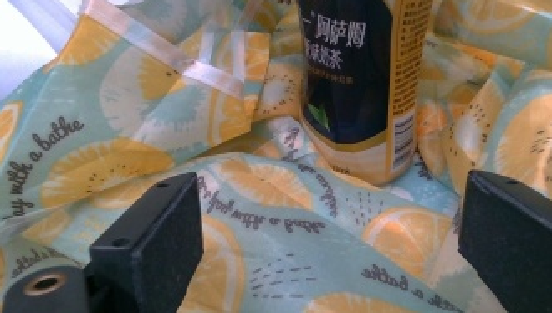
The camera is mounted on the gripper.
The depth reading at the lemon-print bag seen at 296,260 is 0.092 meters.
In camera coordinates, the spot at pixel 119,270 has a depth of 0.062 meters.
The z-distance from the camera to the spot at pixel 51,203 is 0.130 meters.
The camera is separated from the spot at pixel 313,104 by 0.167 meters.
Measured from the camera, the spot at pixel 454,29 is 0.165 meters away.
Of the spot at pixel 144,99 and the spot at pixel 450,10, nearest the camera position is the spot at pixel 144,99.
